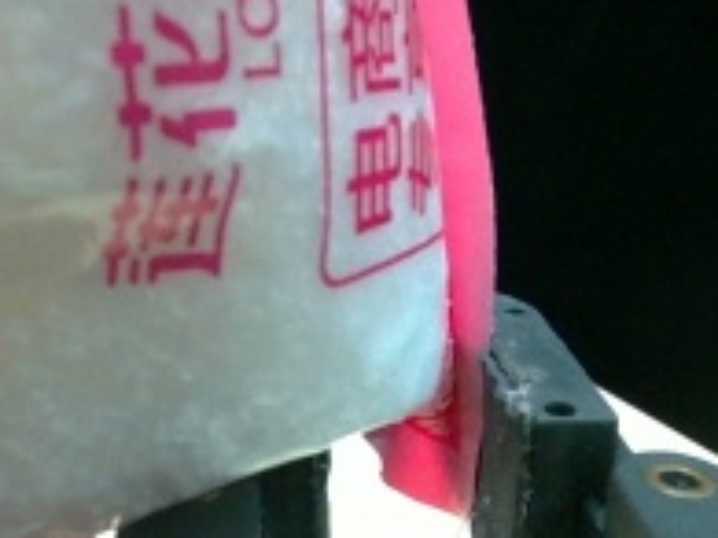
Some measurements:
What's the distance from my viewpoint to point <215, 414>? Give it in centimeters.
About 6.7 cm
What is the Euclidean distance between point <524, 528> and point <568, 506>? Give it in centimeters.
About 0.5 cm
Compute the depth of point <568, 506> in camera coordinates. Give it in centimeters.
About 7.6 cm
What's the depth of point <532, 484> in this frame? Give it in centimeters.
About 7.5 cm
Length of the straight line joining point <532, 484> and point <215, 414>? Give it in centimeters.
About 3.1 cm
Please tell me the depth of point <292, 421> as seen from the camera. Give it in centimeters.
About 7.2 cm
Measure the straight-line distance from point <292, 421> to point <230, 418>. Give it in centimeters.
About 0.6 cm
